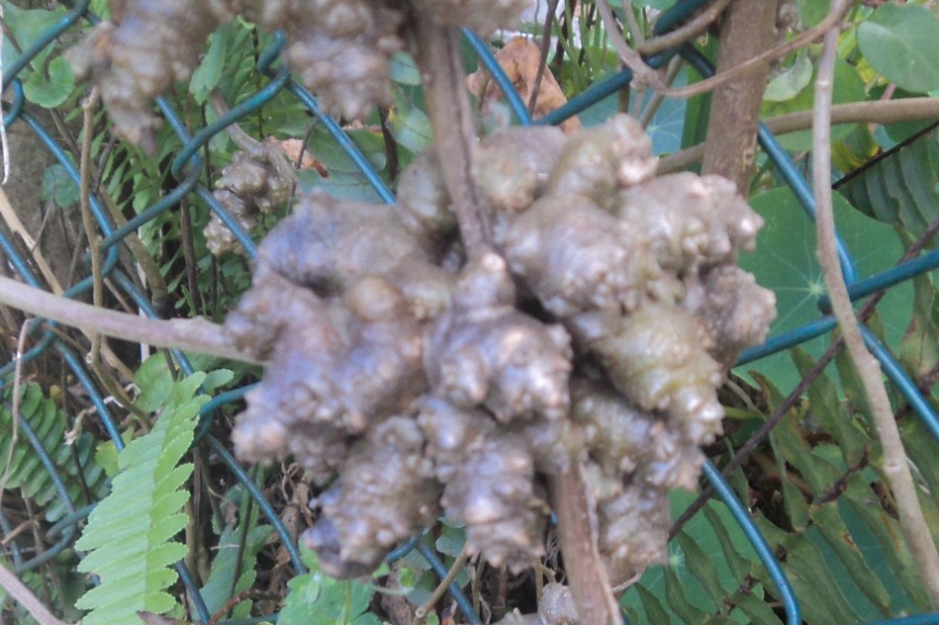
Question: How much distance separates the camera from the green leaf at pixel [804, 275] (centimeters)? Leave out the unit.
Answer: 42.1

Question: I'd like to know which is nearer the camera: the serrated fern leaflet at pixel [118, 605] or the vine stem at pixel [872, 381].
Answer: vine stem

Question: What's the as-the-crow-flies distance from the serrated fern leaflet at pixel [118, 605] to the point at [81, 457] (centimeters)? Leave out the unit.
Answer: 15.7

